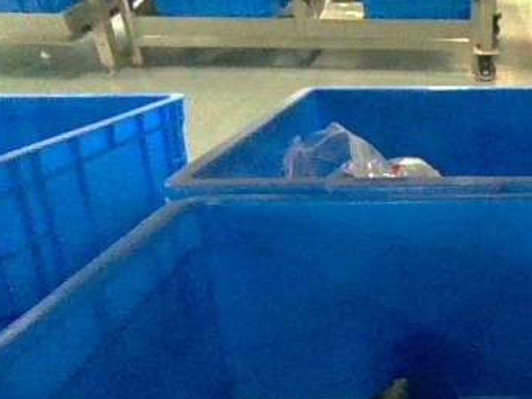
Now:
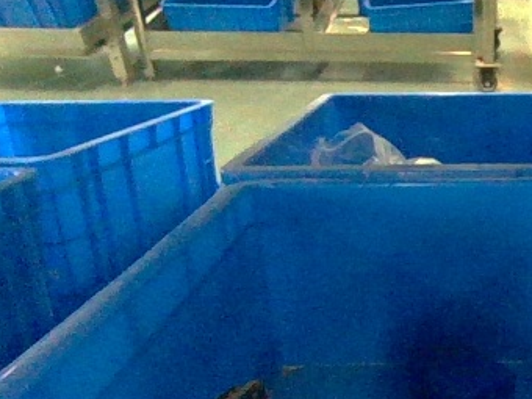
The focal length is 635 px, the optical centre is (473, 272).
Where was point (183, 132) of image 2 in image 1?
[149, 130]
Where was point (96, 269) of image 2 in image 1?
[40, 289]
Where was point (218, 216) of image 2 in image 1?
[150, 241]
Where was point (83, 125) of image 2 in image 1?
[45, 122]
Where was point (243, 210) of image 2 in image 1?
[184, 232]
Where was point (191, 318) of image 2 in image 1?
[107, 371]
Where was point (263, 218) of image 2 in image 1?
[212, 239]
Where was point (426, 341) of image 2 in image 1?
[399, 375]
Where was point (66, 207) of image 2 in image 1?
[2, 220]
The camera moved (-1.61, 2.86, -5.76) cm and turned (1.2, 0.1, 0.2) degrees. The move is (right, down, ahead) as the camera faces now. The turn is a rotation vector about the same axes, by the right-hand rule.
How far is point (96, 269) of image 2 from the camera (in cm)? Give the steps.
In image 1: (40, 289)
Lens distortion: small
With the camera's turn undone = (40, 289) rotated by (-1.2, -0.1, -0.2) degrees = (38, 304)
Parallax in x = 38 - 96 = -58 px
Pixels from centre = 38 - 473 = -435 px
Depth = (focal length * move right - pixels from centre * move ahead) / parallax = (635 * (-1.61) - (-435) * (-5.76)) / (-58) = (-1022.35 - 2505.6) / (-58) = -3527.95 / (-58) = 60.8 cm
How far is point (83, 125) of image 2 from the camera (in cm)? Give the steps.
In image 1: (45, 122)
Lens distortion: small
With the camera's turn undone = (45, 122) rotated by (-1.2, -0.1, -0.2) degrees = (45, 137)
Parallax in x = 45 - 83 = -38 px
Pixels from centre = 45 - 473 = -428 px
Depth = (focal length * move right - pixels from centre * move ahead) / parallax = (635 * (-1.61) - (-428) * (-5.76)) / (-38) = (-1022.35 - 2465.28) / (-38) = -3487.63 / (-38) = 91.8 cm
